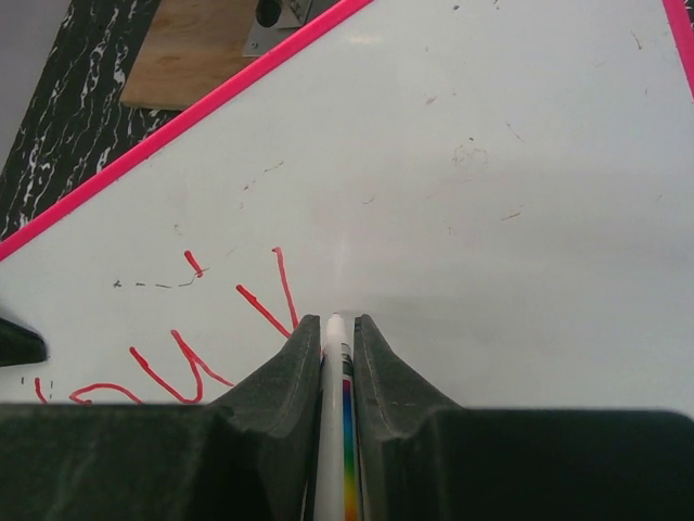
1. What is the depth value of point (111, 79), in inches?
About 23.6 inches.
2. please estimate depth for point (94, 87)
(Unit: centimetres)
About 61.1 centimetres.
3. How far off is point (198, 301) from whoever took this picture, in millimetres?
About 207 millimetres.
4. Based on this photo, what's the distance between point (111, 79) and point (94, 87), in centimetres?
About 3.0 centimetres.
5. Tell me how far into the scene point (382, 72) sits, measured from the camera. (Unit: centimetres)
About 17.0 centimetres.
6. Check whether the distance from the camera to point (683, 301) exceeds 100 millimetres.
Yes.
